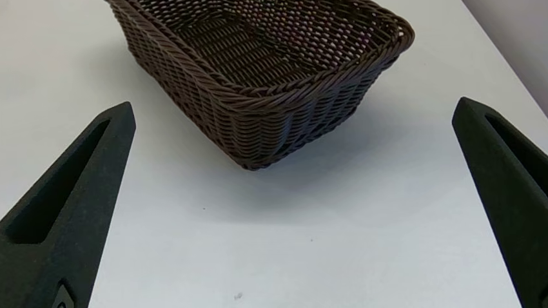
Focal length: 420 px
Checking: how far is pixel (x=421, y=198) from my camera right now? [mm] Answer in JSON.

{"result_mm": 343}

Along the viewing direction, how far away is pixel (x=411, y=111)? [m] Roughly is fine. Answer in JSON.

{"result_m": 0.42}

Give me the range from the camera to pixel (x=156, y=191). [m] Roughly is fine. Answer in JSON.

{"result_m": 0.33}

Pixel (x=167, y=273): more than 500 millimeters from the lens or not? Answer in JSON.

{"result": false}

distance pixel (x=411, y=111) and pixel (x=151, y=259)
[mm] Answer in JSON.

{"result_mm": 281}

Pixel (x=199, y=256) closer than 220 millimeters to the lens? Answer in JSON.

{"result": false}

